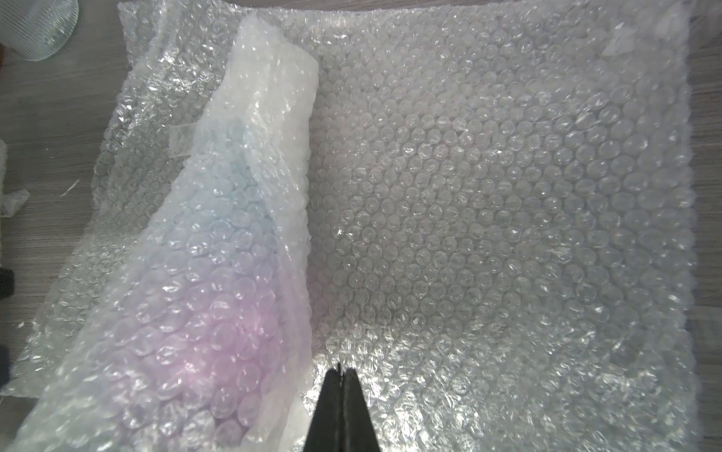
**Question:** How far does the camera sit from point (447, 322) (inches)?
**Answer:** 6.7

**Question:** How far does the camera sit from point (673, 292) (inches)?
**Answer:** 5.9

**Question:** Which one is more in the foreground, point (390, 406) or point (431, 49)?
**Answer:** point (390, 406)

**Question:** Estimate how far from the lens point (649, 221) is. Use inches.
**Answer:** 6.1

